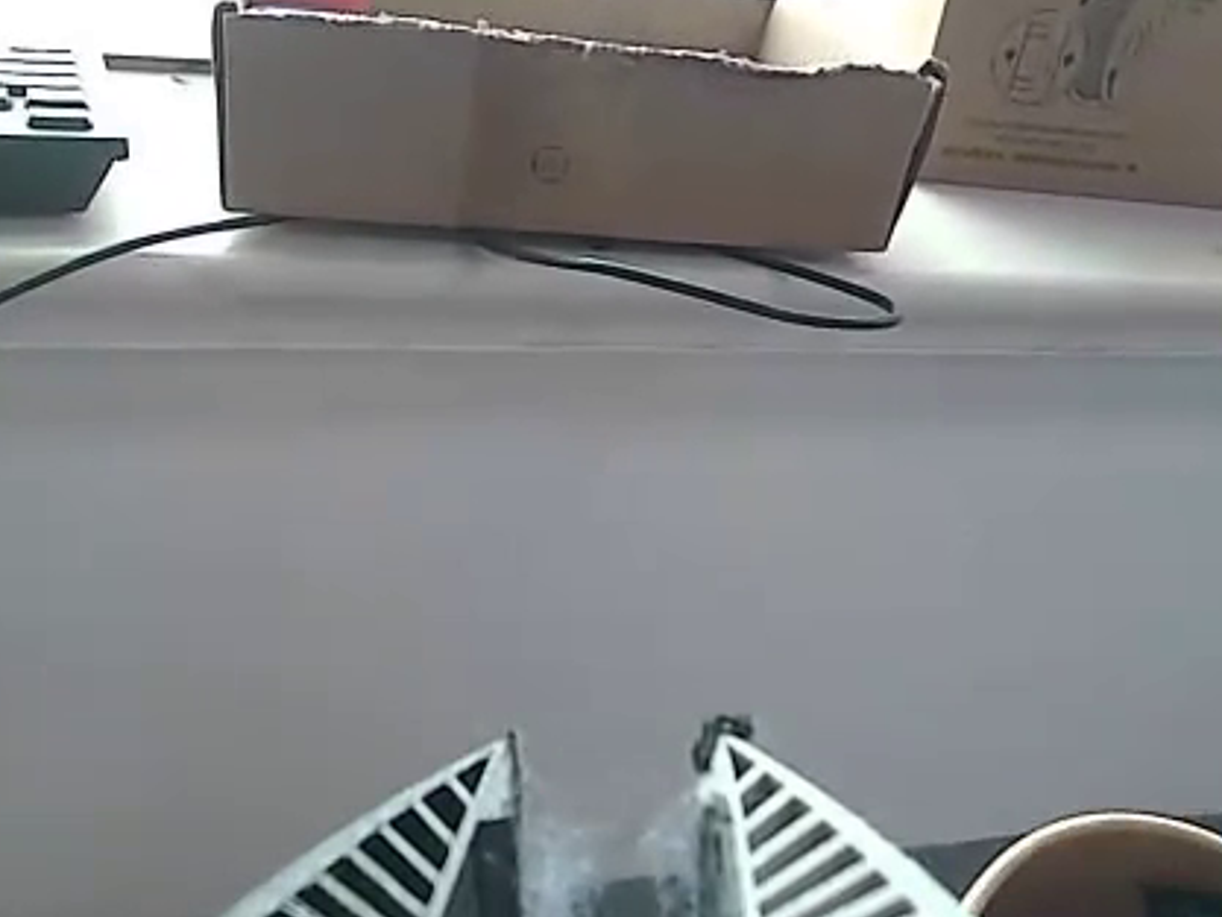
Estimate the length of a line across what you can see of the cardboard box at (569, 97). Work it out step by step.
Actual size ≈ 18.1 cm
Opposite edges: (218, 75), (931, 120)
Size in the image = sqrt((931 - 218)^2 + (120 - 75)^2) = 714 px
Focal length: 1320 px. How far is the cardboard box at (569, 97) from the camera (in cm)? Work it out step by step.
Distance = focal length * actual size / size in the image = 1320 * 18.1 / 714 = 33.5 cm
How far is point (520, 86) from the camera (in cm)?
32.9
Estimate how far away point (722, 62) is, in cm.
32.9
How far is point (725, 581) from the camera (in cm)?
46.6
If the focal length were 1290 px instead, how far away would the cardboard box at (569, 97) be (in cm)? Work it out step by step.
Distance = focal length * actual size / size in the image = 1290 * 18.1 / 714 = 32.7 cm
